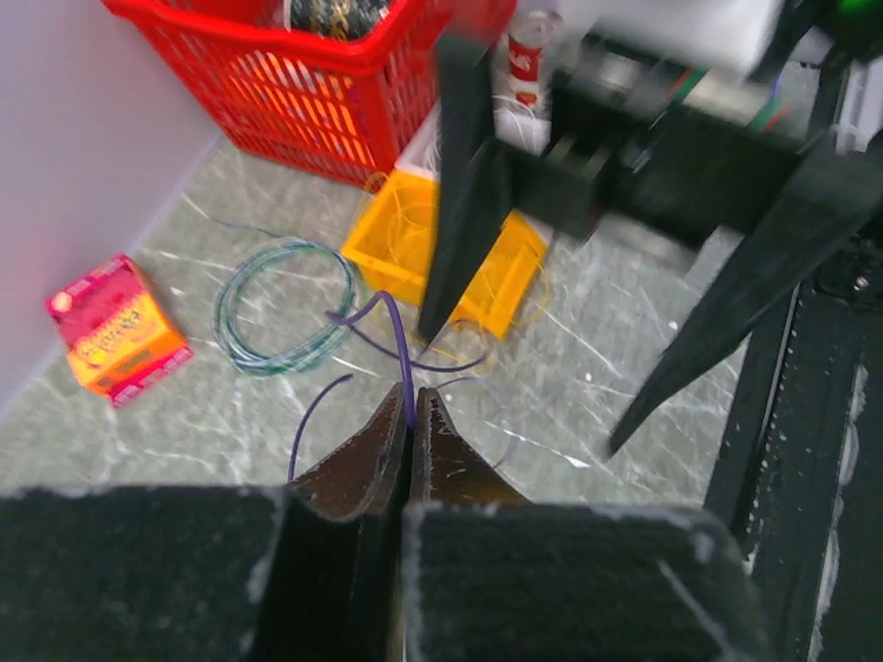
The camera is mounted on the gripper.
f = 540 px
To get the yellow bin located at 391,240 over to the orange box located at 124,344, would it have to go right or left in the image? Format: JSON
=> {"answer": "left"}
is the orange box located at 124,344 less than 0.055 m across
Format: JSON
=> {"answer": false}
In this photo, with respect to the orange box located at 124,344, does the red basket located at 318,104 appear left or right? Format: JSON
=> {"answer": "right"}
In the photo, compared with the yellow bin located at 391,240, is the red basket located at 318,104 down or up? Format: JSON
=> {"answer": "up"}
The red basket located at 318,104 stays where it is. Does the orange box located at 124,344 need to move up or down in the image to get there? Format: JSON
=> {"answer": "up"}
